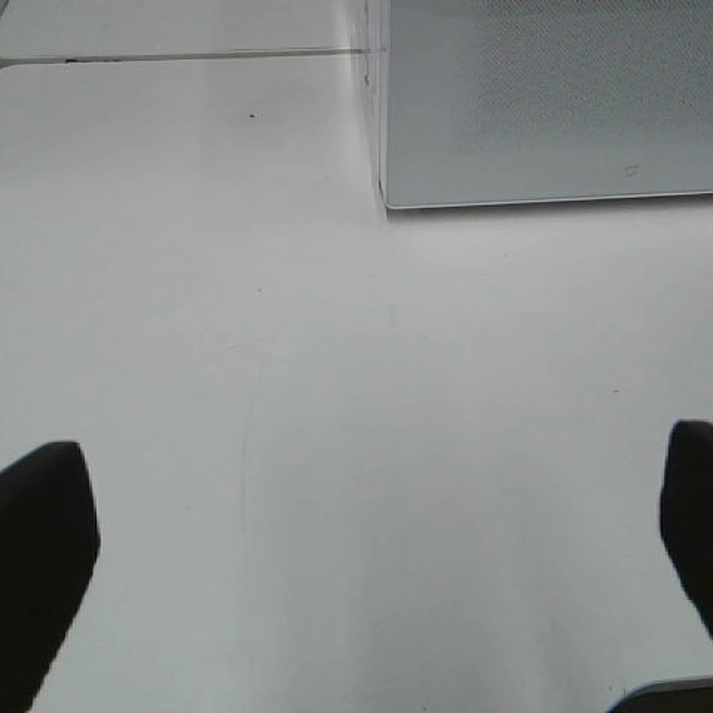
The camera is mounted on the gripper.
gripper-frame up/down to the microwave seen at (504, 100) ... 3.9cm up
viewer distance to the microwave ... 46.9cm
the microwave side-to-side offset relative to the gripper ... 8.5cm to the right
